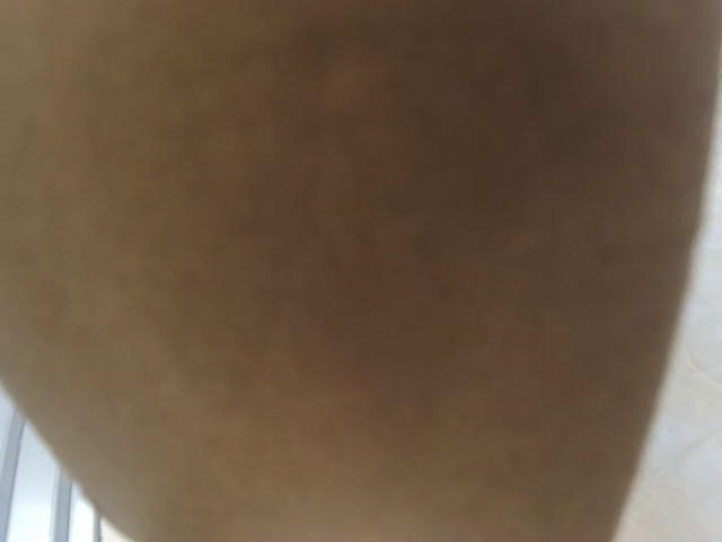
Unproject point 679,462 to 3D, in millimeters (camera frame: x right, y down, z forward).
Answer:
(121, 71, 192)

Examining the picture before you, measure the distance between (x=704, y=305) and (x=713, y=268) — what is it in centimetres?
3.1

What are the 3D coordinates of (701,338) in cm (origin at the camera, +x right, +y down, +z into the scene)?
(15.6, 3.0, 23.5)

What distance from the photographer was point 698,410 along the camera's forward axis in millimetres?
207

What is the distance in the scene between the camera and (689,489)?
0.183 metres

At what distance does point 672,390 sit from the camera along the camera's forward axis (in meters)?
0.217

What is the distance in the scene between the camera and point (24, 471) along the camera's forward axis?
21.9cm

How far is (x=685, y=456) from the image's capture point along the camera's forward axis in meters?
0.193

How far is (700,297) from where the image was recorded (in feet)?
0.834

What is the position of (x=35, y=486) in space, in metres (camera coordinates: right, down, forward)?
(-0.133, 0.089, 0.213)

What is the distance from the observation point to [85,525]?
19.7 centimetres

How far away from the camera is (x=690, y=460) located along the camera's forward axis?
0.629 ft

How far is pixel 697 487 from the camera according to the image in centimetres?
18.2
